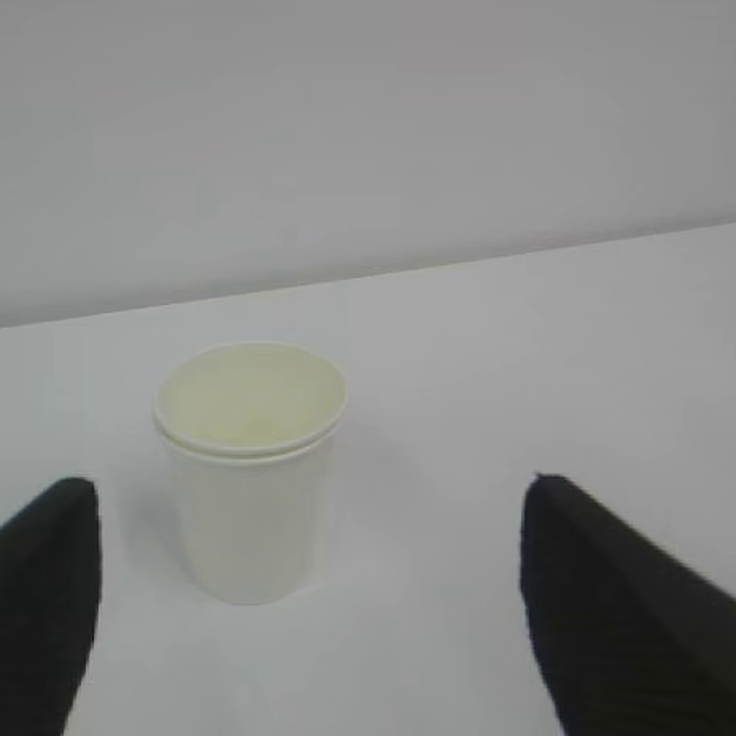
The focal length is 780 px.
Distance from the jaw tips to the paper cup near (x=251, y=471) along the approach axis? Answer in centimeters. 13.1cm
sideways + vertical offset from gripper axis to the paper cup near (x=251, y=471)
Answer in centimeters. left 1.9cm / down 6.9cm
